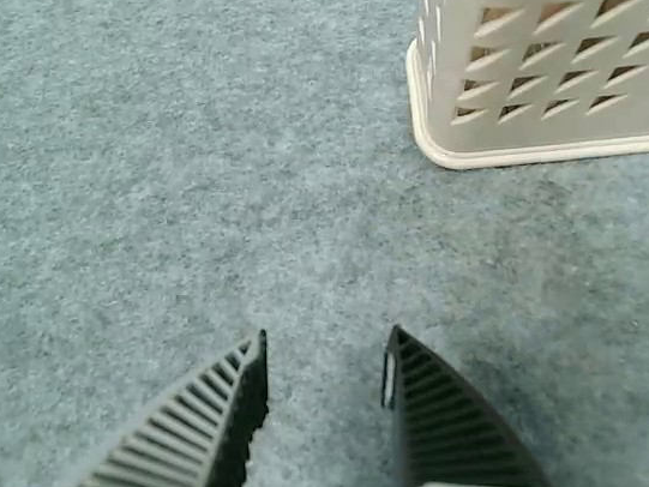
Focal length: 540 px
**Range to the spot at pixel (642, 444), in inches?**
Looks like 6.5 inches.

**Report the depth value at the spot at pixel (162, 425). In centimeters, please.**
It's about 9.3 centimeters away.

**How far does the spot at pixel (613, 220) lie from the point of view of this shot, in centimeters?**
I'd estimate 19.4 centimeters.

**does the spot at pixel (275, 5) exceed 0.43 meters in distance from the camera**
No.

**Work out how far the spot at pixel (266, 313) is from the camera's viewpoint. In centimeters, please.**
The spot at pixel (266, 313) sits about 19.0 centimeters away.

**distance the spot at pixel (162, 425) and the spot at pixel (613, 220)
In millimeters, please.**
Somewhere around 167 millimeters.

